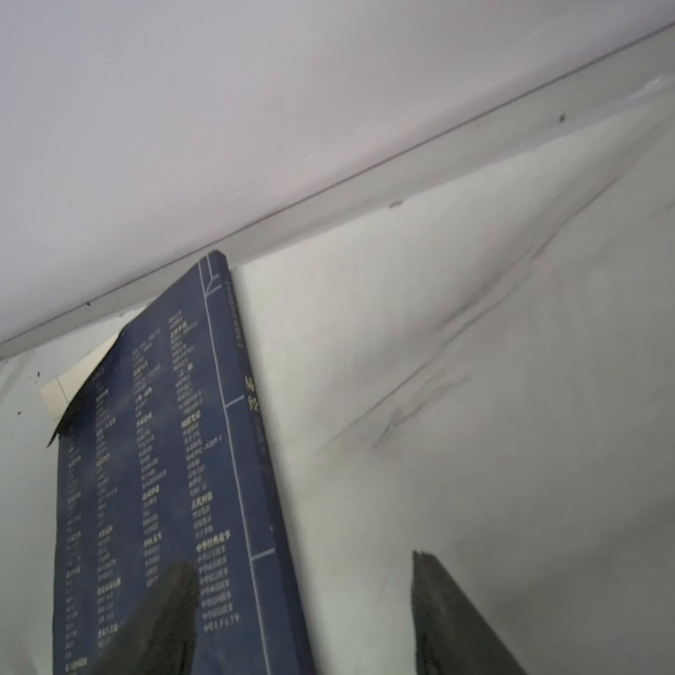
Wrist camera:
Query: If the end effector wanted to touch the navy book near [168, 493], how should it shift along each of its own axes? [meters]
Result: left 0.049; down 0.039; forward 0.062
